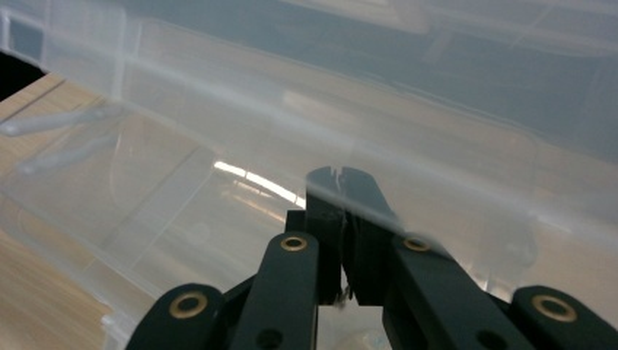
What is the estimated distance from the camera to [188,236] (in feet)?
0.968

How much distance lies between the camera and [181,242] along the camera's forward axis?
293 mm

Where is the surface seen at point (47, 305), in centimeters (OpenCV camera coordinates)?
(-22.4, 11.2, 27.0)

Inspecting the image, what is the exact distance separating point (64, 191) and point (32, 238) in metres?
0.053

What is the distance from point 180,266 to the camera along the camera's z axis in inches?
11.10

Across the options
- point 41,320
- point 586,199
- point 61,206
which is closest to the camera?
point 586,199

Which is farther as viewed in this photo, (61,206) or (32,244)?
(61,206)

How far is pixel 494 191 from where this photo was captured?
0.613 ft

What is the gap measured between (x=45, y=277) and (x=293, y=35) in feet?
0.993

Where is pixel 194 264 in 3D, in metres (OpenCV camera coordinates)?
(-0.102, 0.081, 0.283)

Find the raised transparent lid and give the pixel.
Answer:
(439,146)

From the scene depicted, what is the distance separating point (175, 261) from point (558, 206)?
0.290 meters

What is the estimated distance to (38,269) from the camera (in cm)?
28.9

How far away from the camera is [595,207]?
182 mm

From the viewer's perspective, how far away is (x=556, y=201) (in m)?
0.185

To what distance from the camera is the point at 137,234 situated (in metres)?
0.295

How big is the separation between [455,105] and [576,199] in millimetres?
88

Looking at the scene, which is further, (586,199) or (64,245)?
(64,245)
